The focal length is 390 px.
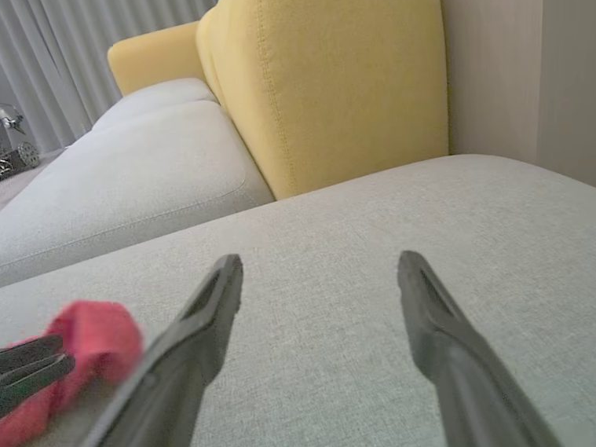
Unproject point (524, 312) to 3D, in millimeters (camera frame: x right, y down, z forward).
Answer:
(140, 55, 231)

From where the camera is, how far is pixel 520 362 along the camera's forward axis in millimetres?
202

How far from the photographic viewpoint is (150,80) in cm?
271.5

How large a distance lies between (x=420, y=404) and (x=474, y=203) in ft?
0.75

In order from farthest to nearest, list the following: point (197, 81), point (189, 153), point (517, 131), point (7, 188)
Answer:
point (7, 188)
point (197, 81)
point (189, 153)
point (517, 131)

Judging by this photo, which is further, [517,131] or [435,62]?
[435,62]

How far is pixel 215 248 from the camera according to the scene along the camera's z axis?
1.276 ft

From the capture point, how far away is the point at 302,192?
64.1 centimetres

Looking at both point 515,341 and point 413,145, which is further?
point 413,145

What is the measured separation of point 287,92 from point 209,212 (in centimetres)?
23.5

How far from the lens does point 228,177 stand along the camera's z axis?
0.71 metres

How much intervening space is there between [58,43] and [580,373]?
3959mm

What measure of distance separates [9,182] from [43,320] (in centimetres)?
301.1

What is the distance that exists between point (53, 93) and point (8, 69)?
355 millimetres

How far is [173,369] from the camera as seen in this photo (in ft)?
0.24

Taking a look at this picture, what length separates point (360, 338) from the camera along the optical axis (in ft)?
0.79

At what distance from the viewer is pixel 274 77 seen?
55.9 centimetres

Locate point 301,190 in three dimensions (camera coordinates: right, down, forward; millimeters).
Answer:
(6, -54, 640)

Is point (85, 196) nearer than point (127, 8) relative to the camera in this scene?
Yes

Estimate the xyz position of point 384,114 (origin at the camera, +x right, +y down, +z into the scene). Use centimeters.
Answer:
(13.4, -16.9, 59.9)

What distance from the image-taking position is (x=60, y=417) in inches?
9.30

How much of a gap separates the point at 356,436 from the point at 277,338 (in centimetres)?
8.5

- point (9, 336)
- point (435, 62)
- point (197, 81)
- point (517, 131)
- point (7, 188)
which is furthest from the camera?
point (7, 188)
